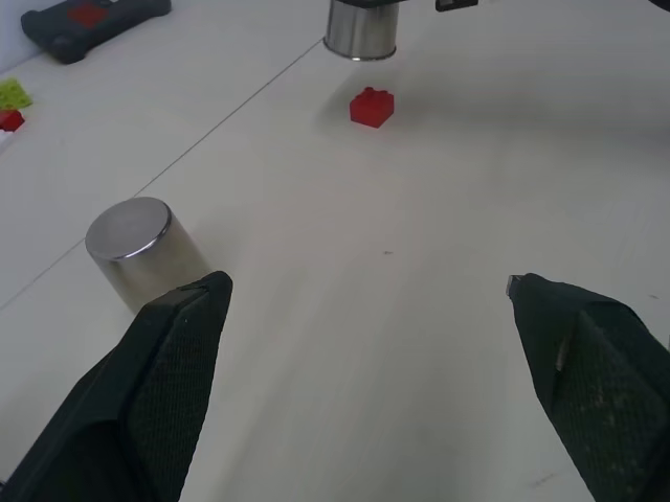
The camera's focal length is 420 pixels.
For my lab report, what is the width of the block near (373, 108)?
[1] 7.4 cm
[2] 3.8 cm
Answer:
[2]
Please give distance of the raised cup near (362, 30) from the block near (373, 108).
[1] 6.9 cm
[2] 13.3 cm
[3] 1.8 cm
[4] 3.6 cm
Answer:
[1]
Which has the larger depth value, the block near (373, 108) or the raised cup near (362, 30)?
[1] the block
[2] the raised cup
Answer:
[1]
